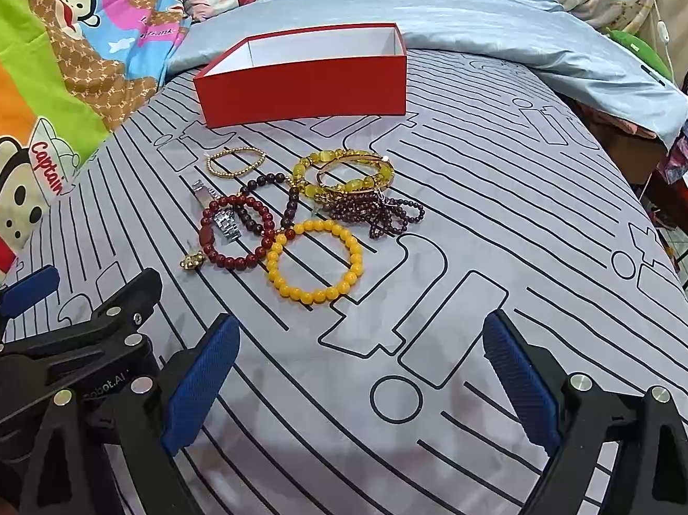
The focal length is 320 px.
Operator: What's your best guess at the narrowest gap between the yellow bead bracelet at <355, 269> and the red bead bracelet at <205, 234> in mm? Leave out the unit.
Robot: 17
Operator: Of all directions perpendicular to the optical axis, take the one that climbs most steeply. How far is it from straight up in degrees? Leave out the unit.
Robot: 53
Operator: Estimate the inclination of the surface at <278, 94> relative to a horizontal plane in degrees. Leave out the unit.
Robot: 89
